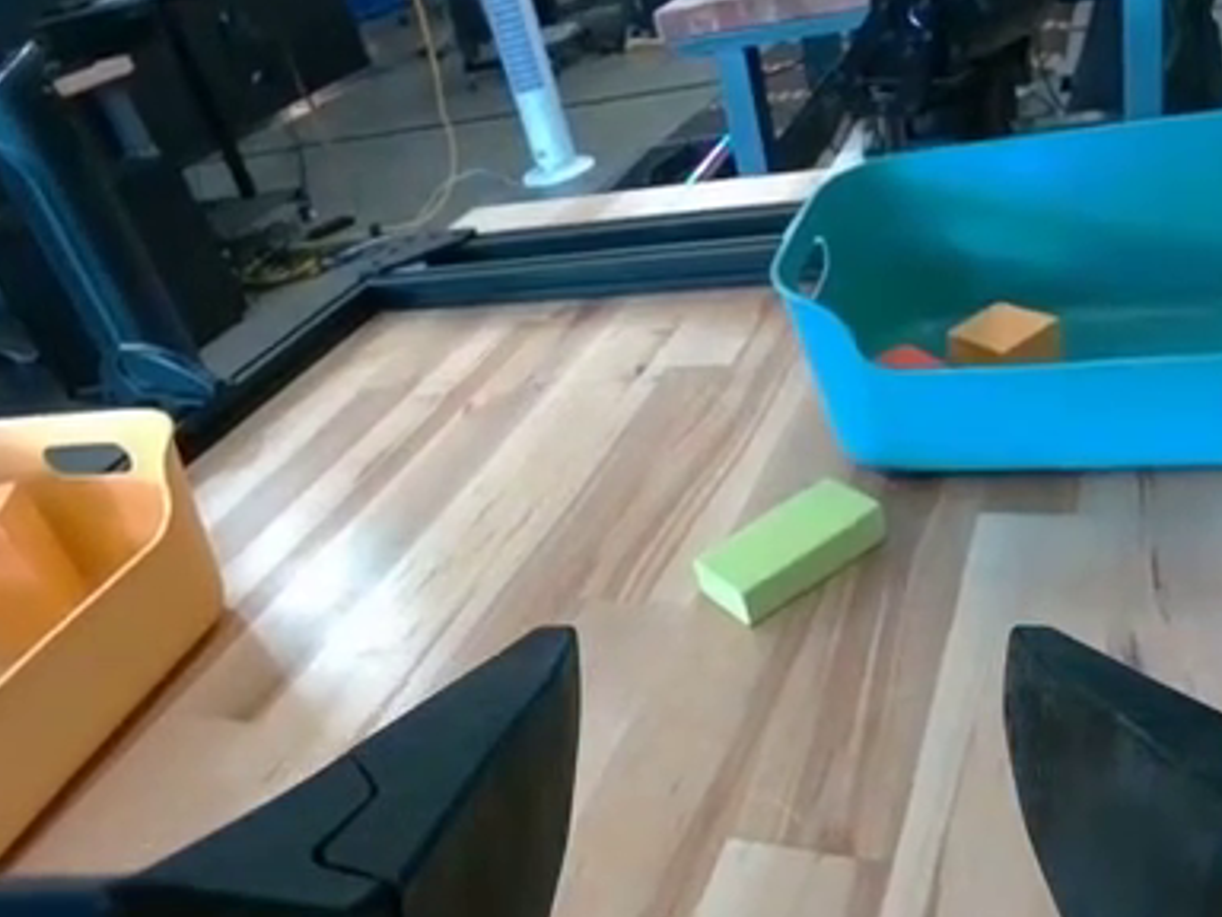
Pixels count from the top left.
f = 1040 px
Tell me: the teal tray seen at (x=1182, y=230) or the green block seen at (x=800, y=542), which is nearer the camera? the green block
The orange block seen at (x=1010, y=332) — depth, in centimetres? 39.3 cm
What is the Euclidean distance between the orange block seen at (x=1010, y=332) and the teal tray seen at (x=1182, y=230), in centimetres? 9.4 cm
